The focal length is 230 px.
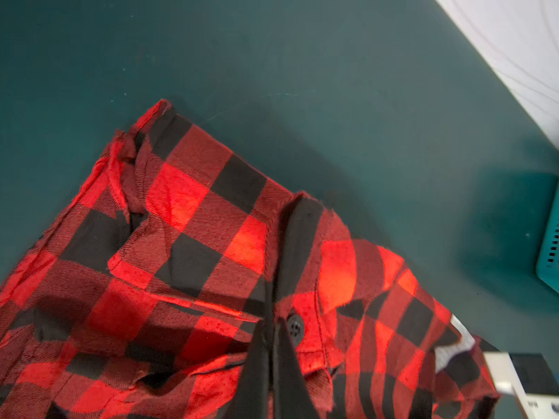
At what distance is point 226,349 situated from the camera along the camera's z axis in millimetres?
215

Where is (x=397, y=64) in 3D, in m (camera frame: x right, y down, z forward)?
(0.144, -0.168, 0.293)

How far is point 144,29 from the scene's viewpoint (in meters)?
0.18

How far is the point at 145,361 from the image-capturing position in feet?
0.59

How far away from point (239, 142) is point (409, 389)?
0.35 meters

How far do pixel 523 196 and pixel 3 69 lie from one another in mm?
666

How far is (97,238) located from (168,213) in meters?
0.06

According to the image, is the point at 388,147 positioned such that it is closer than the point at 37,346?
No

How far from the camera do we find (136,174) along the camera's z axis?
174 millimetres

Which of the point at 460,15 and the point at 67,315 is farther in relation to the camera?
the point at 460,15

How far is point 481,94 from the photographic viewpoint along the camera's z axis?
0.36m

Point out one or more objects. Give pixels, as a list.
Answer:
- black button (295, 328)

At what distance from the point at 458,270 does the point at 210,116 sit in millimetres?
388

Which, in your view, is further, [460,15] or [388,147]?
[460,15]

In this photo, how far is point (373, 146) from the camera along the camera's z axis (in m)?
0.28

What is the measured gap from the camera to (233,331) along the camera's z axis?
217 mm

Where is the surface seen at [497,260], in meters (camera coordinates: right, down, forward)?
(0.347, 0.076, 0.392)

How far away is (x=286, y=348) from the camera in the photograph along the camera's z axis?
0.258 ft
